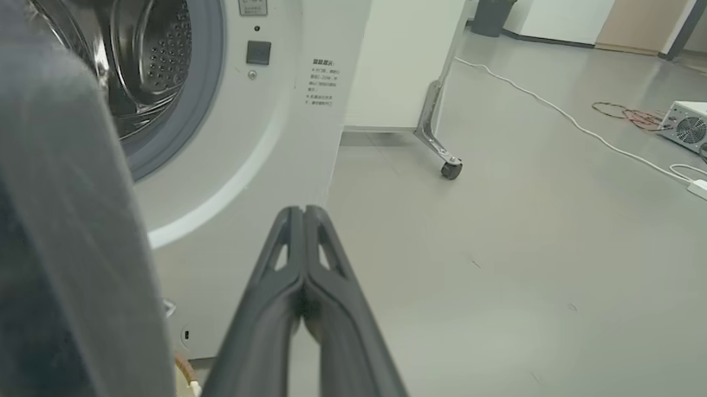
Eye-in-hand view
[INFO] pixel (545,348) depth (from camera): 82.1 cm
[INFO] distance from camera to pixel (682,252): 119.5 cm
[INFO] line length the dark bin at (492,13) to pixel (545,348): 318.8 cm
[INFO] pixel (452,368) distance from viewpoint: 73.9 cm
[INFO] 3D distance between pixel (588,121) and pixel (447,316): 152.3 cm
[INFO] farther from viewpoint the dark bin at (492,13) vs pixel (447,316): the dark bin at (492,13)
